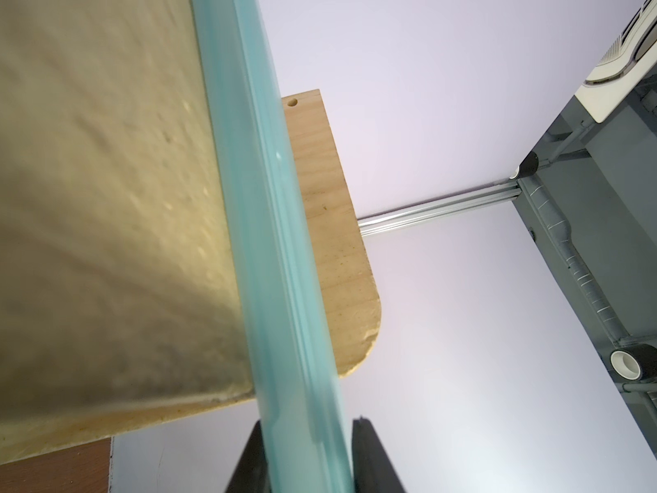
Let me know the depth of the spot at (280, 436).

I'd say 68 mm.

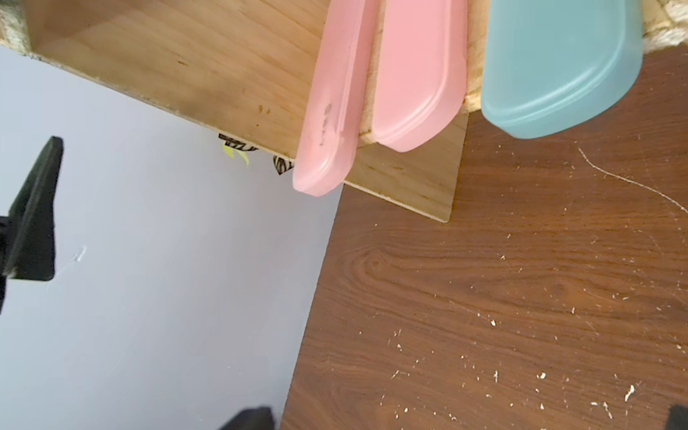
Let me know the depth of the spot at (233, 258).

I'd say 849 mm.

